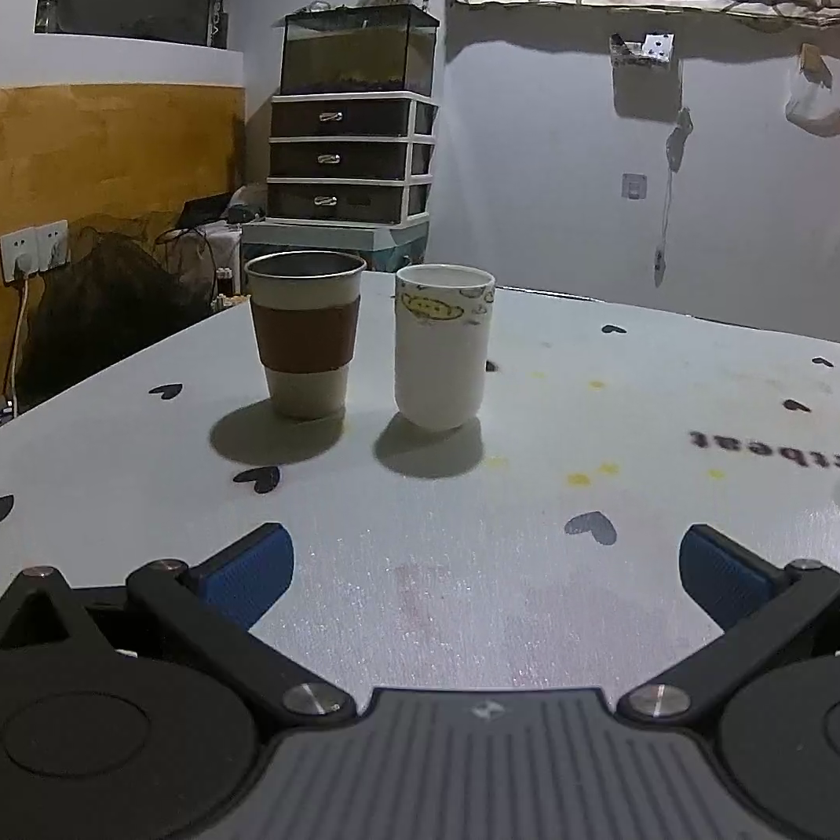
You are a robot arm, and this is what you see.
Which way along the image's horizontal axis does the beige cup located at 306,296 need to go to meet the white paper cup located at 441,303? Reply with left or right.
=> right
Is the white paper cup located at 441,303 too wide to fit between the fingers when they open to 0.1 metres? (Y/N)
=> N
